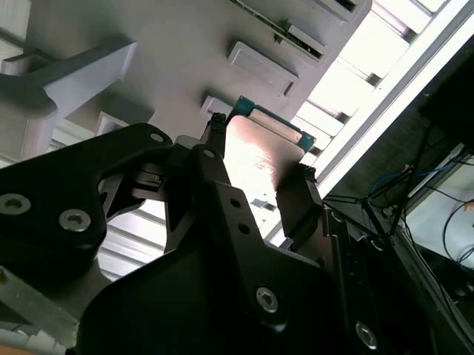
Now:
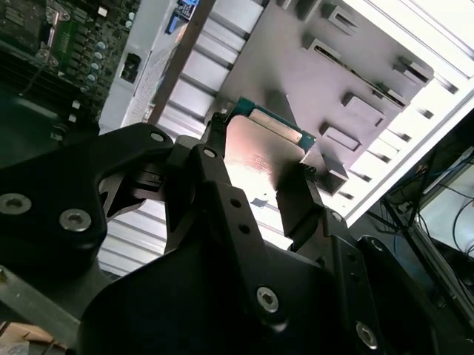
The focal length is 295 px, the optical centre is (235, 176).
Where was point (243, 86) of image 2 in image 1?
[62, 29]
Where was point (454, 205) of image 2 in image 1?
[444, 209]
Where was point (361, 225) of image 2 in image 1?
hidden
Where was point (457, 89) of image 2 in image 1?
[415, 36]
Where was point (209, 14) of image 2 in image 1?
out of view
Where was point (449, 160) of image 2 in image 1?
[437, 158]
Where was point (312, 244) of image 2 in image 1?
on the gripper
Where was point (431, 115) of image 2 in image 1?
[378, 79]
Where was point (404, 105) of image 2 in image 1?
[323, 56]
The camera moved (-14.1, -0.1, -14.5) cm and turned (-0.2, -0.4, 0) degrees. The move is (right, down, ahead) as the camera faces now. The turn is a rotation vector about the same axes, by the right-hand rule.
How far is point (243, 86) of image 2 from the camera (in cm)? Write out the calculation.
In image 1: (62, 29)
Lens distortion: small
Corrected for the turn = (62, 29) rotated by (0.2, 0.4, 0) degrees = (64, 28)
Shift in x = 64 - 243 = -179 px
Pixels from centre = 64 - 235 = -171 px
Depth = (focal length * move right - pixels from centre * move ahead) / shift = (295 * (-14.1) - (-171) * (-14.5)) / (-179) = (-4159.5 - 2479.5) / (-179) = -6639 / (-179) = 37.1 cm
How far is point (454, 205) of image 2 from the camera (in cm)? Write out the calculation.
In image 1: (444, 209)
Lens distortion: small
Corrected for the turn = (444, 209) rotated by (0.2, 0.4, 0) degrees = (447, 208)
Shift in x = 447 - 454 = -7 px, too small to triangulate
Depth by eye: about 136.0 cm
